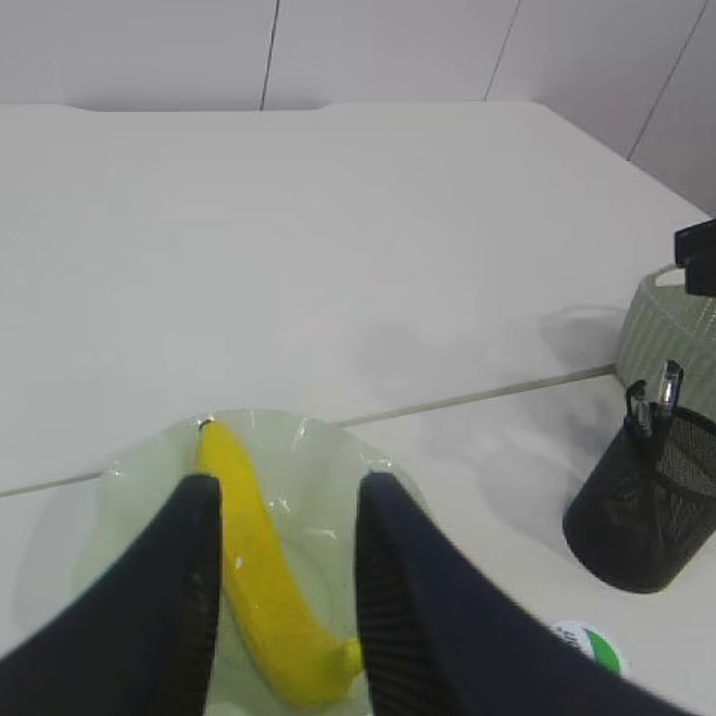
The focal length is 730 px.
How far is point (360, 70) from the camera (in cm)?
108.5
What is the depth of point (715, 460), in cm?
48.8
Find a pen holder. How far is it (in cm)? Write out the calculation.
Pixel: (645, 510)
Opposite edges: (606, 454), (703, 542)
Size in the image = sqrt((703 - 606)^2 + (542 - 454)^2) = 131 px
Physical size ≈ 8.2 cm
Distance from the camera = focal length * physical size / size in the image = 730 * 8.2 / 131 = 45.7 cm
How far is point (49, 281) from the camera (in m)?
0.668
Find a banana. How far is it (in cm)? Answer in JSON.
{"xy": [311, 667], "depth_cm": 37.1}
